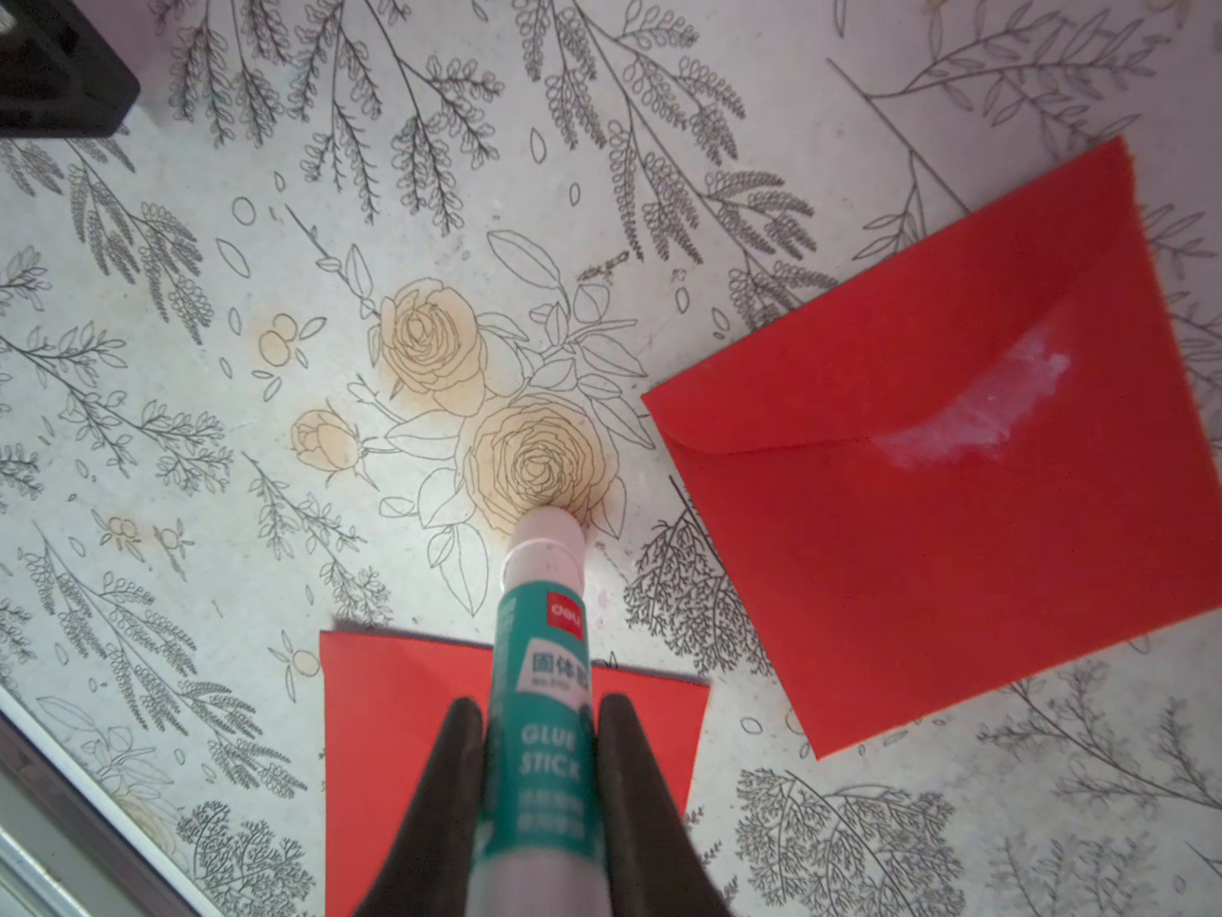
Set the gripper width for the label at (542, 787): how wide is it?
(A) 4.7 centimetres (B) 2.7 centimetres (C) 1.5 centimetres
-> C
